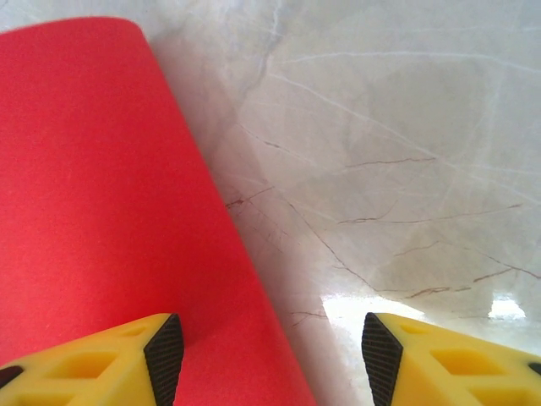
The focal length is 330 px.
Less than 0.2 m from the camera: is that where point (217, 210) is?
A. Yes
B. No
A

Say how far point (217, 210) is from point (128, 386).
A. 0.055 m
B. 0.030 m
A

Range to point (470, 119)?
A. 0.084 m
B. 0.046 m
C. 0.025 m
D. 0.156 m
A

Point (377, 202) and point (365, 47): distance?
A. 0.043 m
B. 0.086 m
A

